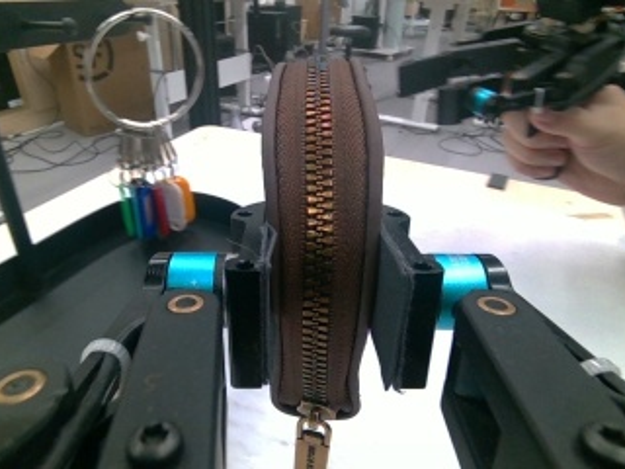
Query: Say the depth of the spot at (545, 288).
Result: 351 mm.
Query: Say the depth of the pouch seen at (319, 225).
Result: 86 mm.
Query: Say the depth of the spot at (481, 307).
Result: 72 mm.
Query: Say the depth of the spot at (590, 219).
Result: 455 mm.
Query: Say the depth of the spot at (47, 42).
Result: 230 mm.
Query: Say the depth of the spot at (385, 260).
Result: 87 mm.
